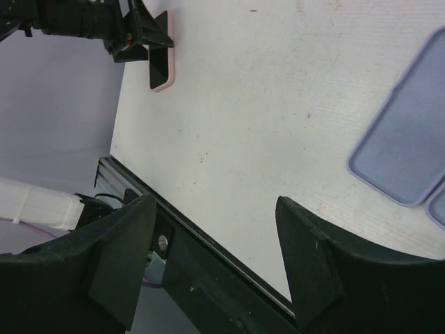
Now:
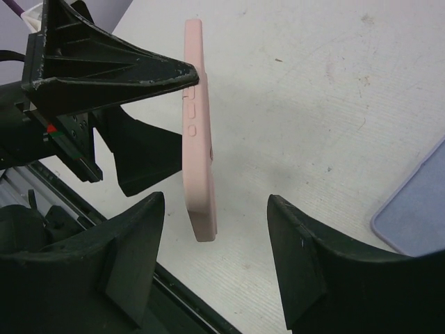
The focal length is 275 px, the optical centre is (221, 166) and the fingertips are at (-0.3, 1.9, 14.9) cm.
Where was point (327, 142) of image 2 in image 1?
[305, 87]
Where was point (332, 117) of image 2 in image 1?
[306, 58]
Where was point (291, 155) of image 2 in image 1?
[275, 109]
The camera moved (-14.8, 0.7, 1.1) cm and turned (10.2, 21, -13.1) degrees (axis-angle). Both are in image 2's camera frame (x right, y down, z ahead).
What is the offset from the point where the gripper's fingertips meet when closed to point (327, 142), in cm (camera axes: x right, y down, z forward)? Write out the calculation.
Same point in image 1: (305, 87)
Lens distortion: small
Corrected for the turn = (305, 87) rotated by (-10.2, -21, 13.1) degrees = (210, 149)
Disparity in x = 210 - 327 = -117 px
Pixels from centre = 210 - 221 = -11 px
Depth = (focal length * move right - pixels from centre * move ahead) / disparity = (275 * (-14.8) - (-11) * 1.1) / (-117) = (-4070 - (-12.1)) / (-117) = -4057.9 / (-117) = 34.7 cm
Right of the camera: about 13.6 cm
Down from the camera: about -2.9 cm
Offset = (right, down, depth) - fingertips = (13.6, -2.9, 34.7) - (-0.3, 1.9, 14.9) = (13.9, -4.8, 19.8) cm
Between the fingers? no
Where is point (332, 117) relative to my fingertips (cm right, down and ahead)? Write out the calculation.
Same point in image 1: (306, 58)
Lens distortion: small
Corrected for the turn = (306, 58) rotated by (-10.2, -21, 13.1) degrees = (216, 124)
Disparity in x = 216 - 332 = -116 px
Pixels from centre = 216 - 221 = -5 px
Depth = (focal length * move right - pixels from centre * move ahead) / disparity = (275 * (-14.8) - (-5) * 1.1) / (-116) = (-4070 - (-5.5)) / (-116) = -4064.5 / (-116) = 35.0 cm
Right of the camera = (x - centre x) * depth / focal length = (332 - 221) * 35.0 / 275 = 14.1 cm
Down from the camera = (y - centre y) * depth / focal length = (117 - 166) * 35.0 / 275 = -6.2 cm
Offset = (right, down, depth) - fingertips = (14.1, -6.2, 35.0) - (-0.3, 1.9, 14.9) = (14.4, -8.1, 20.1) cm
Between the fingers? no
